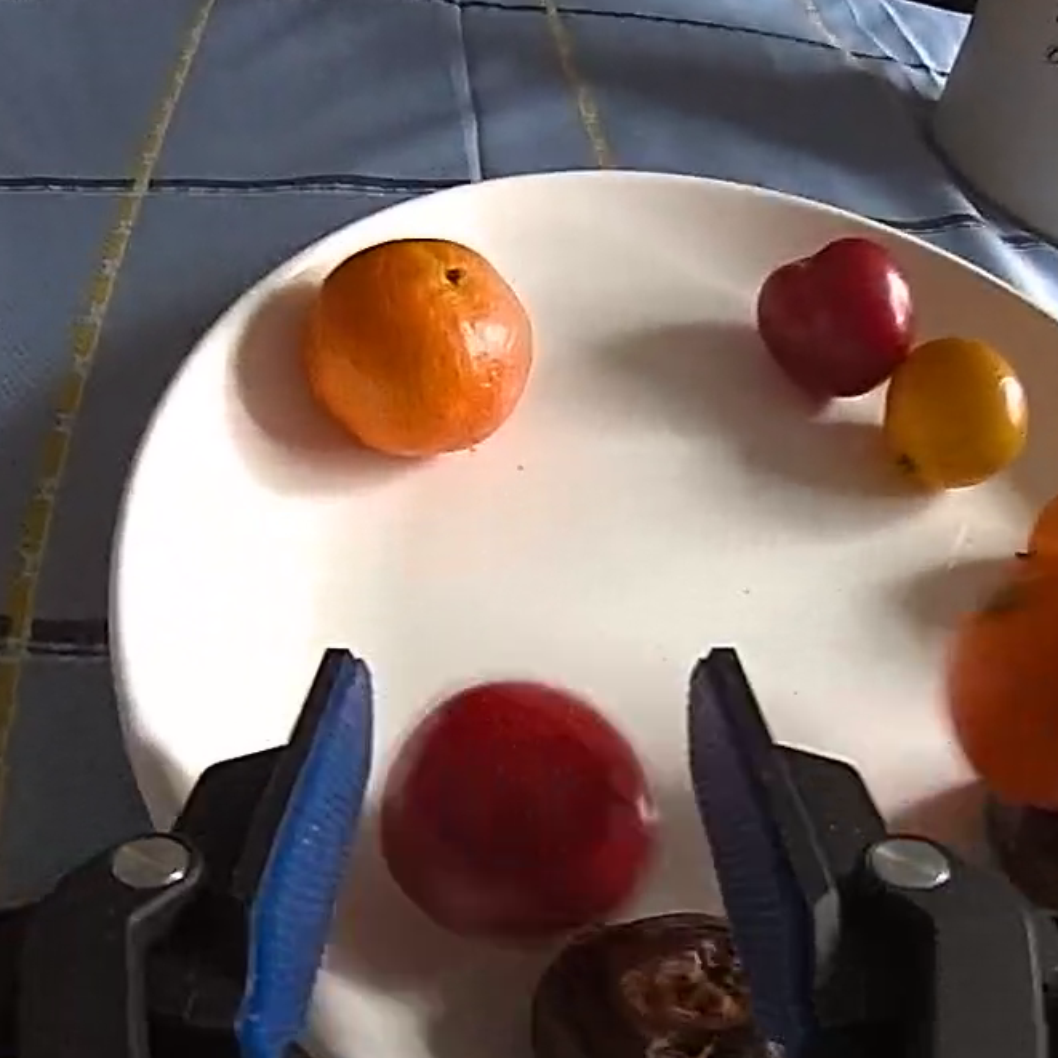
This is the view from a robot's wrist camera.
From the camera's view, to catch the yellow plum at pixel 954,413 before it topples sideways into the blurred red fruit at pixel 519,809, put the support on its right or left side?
left
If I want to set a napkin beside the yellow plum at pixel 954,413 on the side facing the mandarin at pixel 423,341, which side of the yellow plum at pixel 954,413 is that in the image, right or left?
left
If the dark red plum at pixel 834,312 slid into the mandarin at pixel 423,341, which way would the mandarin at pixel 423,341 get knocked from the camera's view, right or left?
left
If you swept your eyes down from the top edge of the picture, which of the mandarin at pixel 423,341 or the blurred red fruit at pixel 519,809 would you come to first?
the mandarin
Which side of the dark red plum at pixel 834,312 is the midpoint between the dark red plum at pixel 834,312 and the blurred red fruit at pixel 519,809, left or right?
left
